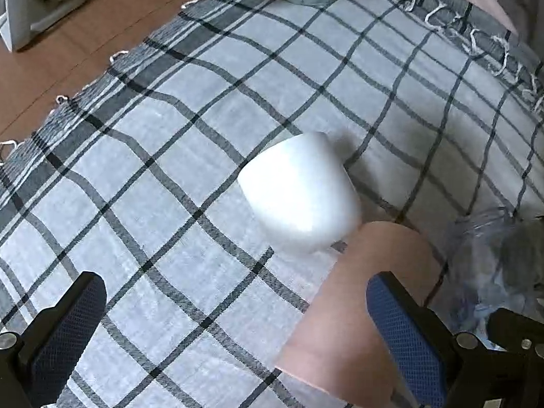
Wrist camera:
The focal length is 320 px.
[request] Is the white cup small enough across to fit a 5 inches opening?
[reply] Yep
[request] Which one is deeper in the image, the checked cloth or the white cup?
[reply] checked cloth
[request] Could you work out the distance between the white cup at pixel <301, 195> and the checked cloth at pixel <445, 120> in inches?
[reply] 7.9
